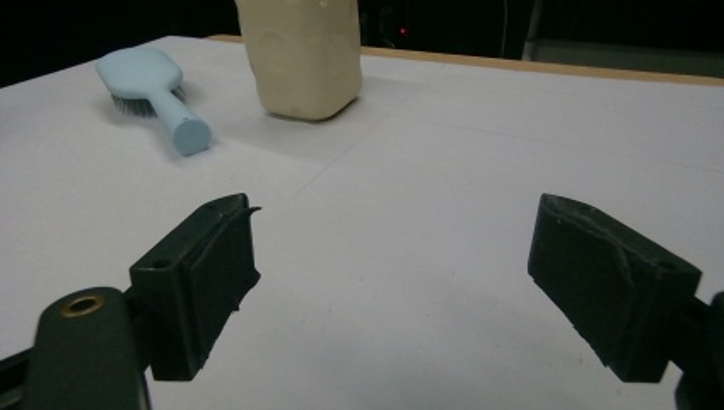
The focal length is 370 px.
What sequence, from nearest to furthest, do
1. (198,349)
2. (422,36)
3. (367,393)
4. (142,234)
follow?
(198,349), (367,393), (142,234), (422,36)

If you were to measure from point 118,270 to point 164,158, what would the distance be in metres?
0.126

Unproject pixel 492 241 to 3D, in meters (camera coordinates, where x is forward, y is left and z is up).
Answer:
(0.200, -0.071, -0.020)

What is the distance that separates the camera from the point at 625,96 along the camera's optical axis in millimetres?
329

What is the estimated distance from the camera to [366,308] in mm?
172

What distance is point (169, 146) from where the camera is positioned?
31.6 cm

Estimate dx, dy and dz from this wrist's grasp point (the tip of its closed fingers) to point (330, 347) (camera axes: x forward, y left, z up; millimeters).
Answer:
(45, 22, -54)

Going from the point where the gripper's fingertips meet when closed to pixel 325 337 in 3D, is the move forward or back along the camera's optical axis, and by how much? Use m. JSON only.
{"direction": "forward", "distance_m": 0.049}

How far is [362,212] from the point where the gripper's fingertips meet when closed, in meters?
0.114

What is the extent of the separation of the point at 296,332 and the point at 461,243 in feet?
0.320

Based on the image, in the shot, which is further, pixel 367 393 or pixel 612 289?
pixel 367 393

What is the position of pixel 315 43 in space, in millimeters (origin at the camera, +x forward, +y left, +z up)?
(283, 35, 123)

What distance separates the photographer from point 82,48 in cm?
101.5

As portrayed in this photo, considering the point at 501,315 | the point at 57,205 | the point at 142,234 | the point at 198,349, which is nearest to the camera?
the point at 198,349

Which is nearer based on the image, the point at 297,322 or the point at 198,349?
the point at 198,349

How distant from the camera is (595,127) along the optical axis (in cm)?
28.9

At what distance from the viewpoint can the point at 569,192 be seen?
9.00 inches

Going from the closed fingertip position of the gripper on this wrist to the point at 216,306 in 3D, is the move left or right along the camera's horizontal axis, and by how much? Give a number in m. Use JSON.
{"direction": "left", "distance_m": 0.039}

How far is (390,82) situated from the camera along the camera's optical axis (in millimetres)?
394

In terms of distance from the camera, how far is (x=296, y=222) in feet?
0.732

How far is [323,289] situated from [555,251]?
0.118m

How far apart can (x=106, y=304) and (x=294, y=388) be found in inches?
3.98

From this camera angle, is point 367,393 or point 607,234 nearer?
point 607,234

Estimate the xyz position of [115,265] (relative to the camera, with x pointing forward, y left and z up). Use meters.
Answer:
(0.205, 0.137, -0.034)

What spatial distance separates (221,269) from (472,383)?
0.111 metres

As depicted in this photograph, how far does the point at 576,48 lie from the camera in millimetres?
1455

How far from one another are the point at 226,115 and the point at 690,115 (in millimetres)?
399
